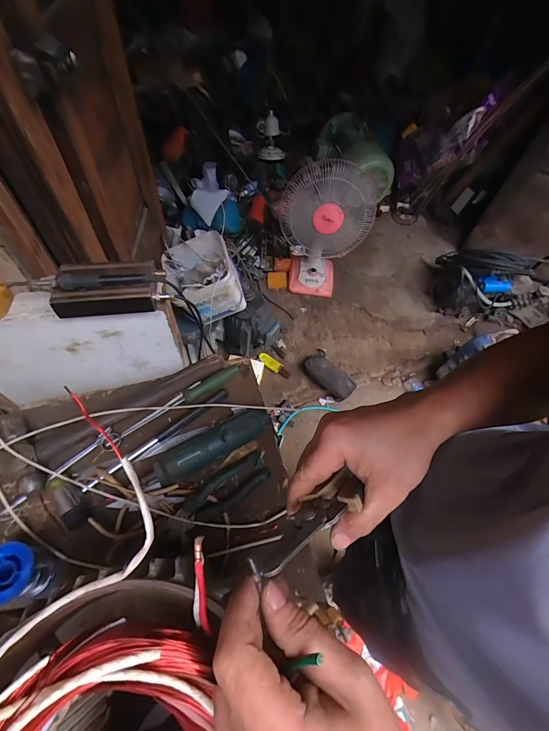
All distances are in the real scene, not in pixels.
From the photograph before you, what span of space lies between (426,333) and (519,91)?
3.371ft

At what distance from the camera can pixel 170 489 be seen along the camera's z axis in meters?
0.492

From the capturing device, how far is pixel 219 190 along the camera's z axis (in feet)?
5.439

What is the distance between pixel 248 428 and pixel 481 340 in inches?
44.04

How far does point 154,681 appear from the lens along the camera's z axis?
0.193 metres

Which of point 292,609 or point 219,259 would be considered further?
point 219,259

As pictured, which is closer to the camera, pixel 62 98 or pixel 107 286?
pixel 107 286

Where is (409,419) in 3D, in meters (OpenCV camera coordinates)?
(0.104, 0.042, 0.251)

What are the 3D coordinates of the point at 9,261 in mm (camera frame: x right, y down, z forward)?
(-590, -231, 730)

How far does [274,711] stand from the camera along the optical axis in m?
0.142

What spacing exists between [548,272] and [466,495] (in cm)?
177.7

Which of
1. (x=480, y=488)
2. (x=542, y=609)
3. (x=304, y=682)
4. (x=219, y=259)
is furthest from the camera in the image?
(x=219, y=259)

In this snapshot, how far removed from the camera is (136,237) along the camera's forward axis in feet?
3.721

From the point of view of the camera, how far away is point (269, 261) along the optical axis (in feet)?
5.989

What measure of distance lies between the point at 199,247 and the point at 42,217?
471mm

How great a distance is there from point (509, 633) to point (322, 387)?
4.122ft

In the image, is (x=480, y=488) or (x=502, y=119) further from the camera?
(x=502, y=119)

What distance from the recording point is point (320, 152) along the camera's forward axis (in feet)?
7.425

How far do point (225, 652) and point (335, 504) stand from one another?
0.113m

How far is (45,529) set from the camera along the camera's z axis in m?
0.463

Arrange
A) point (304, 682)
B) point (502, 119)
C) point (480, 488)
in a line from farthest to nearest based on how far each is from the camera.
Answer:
point (502, 119), point (480, 488), point (304, 682)

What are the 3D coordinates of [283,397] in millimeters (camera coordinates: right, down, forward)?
(42, 143, 1454)

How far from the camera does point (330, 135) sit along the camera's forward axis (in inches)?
84.32
